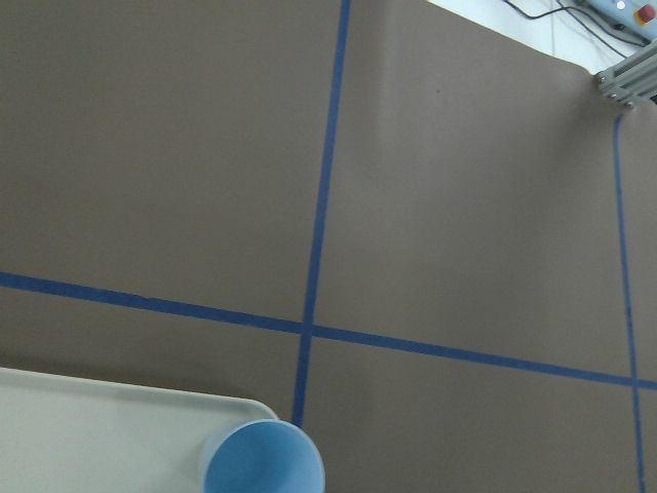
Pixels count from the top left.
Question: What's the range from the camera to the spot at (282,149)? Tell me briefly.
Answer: That's 42cm.

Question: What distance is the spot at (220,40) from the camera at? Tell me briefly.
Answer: Estimated at 42cm.

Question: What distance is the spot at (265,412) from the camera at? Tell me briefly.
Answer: I'd estimate 36cm.

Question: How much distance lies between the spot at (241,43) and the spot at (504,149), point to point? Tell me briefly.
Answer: It's about 28cm.

